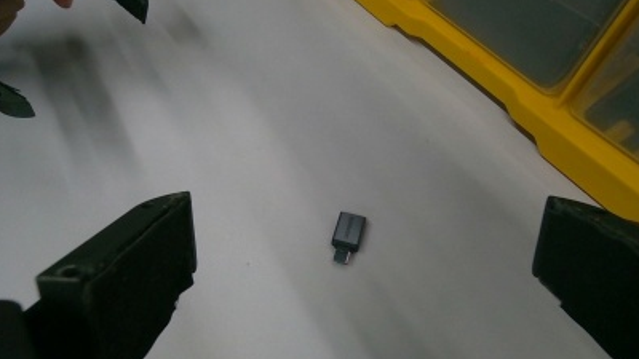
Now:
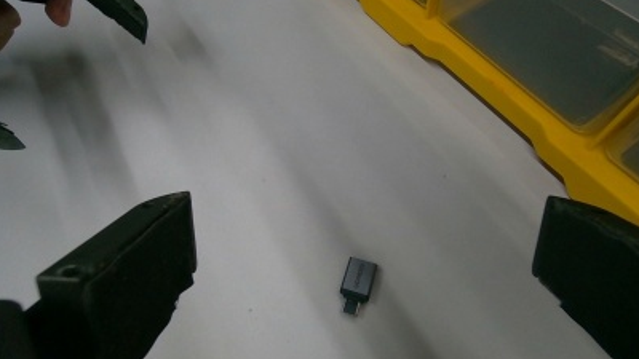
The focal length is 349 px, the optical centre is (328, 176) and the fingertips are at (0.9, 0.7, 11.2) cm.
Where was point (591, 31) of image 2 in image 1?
[558, 6]
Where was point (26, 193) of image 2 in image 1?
[30, 166]
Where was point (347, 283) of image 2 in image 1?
[338, 234]
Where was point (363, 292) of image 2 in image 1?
[353, 242]
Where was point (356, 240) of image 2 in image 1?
[345, 198]
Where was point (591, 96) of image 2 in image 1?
[556, 60]
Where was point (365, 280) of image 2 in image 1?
[354, 231]
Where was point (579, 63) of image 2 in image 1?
[543, 28]
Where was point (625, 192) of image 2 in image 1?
[589, 145]
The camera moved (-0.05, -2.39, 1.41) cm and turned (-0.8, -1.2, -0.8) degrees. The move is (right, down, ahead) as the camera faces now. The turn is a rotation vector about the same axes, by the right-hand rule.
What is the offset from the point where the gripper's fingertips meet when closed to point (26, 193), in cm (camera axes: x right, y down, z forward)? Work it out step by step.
In image 1: (30, 166)
Lens distortion: small
Corrected for the turn = (30, 166) rotated by (0.8, 1.2, 0.8) degrees = (42, 157)
Parallax in y = 157 − 193 = -36 px
Pixels from centre = 157 − 176 = -19 px
Depth = (focal length × move down − pixels from centre × move ahead) ÷ parallax = (349 × (-2.39) − (-19) × 1.41) ÷ (-36) = (-834.11 − (-26.79)) ÷ (-36) = -807.32 ÷ (-36) = 22.4 cm
Right of the camera ≈ -19.6 cm
Down from the camera ≈ 1.1 cm
Offset = (right, down, depth) − fingertips = (-19.6, 1.1, 22.4) − (0.9, 0.7, 11.2) = (-20.5, 0.4, 11.2) cm
Between the fingers? no
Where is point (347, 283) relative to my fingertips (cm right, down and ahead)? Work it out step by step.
In image 1: (338, 234)
Lens distortion: small
Corrected for the turn = (338, 234) rotated by (0.8, 1.2, 0.8) degrees = (345, 229)
Parallax in y = 229 − 283 = -54 px
Pixels from centre = 229 − 176 = 53 px
Depth = (focal length × move down − pixels from centre × move ahead) ÷ parallax = (349 × (-2.39) − 53 × 1.41) ÷ (-54) = (-834.11 − 74.73) ÷ (-54) = -908.84 ÷ (-54) = 16.8 cm
Right of the camera = (x − centre x) × depth ÷ focal length = (347 − 328) × 16.8 ÷ 349 = 0.9 cm
Down from the camera = (y − centre y) × depth ÷ focal length = (283 − 176) × 16.8 ÷ 349 = 5.2 cm
Offset = (right, down, depth) − fingertips = (0.9, 5.2, 16.8) − (0.9, 0.7, 11.2) = (0.0, 4.5, 5.6) cm
Between the fingers? no
